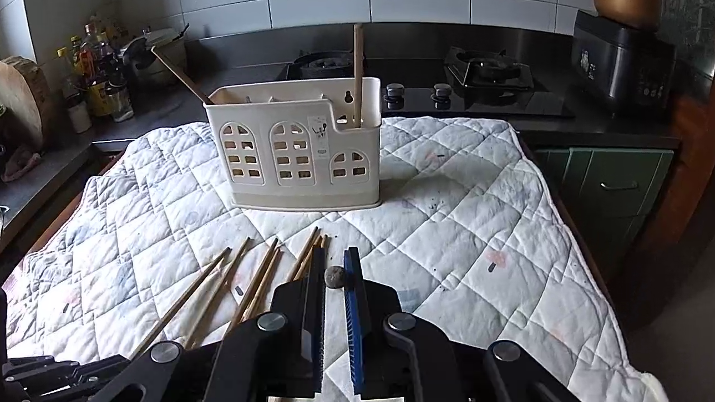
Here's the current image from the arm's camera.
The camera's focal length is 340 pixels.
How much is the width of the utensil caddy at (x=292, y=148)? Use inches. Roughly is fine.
about 7 inches
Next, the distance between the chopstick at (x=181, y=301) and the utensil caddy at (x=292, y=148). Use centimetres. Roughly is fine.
about 20 centimetres
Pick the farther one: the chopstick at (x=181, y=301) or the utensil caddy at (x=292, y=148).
the utensil caddy
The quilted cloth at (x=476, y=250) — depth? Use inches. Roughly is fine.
about 13 inches
